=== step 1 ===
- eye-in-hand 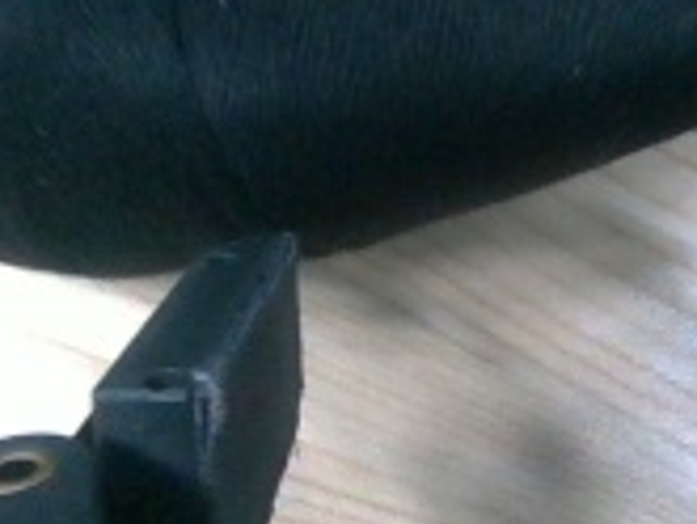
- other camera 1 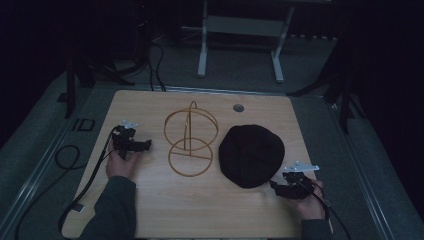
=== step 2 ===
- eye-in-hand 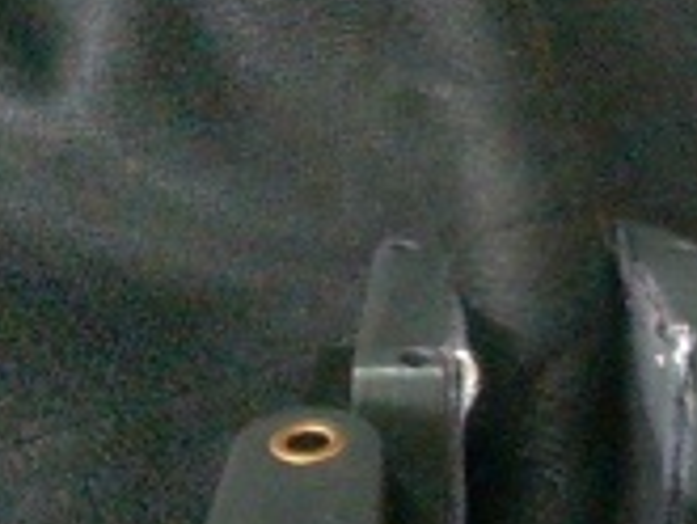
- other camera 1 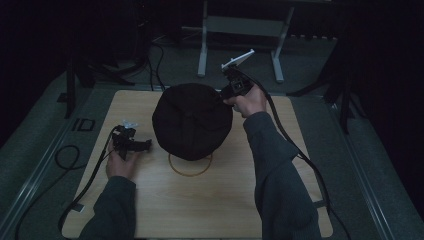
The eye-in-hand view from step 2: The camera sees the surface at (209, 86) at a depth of 13.3cm.
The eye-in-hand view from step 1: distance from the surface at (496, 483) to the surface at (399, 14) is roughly 7.4cm
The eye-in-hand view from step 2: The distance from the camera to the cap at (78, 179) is 13.5cm.
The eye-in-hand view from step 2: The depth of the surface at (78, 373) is 12.3cm.
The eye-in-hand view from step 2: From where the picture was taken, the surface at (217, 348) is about 12.4cm away.
